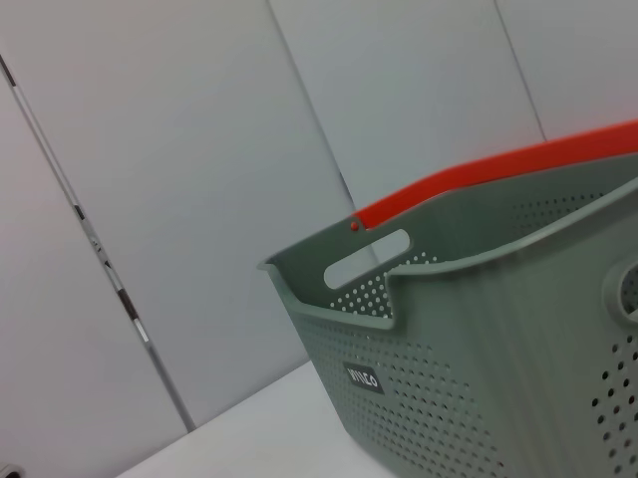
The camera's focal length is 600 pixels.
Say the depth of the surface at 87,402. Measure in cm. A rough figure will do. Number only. 76
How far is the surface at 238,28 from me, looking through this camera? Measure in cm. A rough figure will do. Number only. 86
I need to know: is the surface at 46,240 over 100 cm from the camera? no
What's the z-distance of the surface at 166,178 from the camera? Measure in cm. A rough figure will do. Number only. 81
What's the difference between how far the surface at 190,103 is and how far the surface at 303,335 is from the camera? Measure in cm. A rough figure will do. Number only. 30
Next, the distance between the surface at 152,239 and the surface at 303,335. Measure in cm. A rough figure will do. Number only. 35
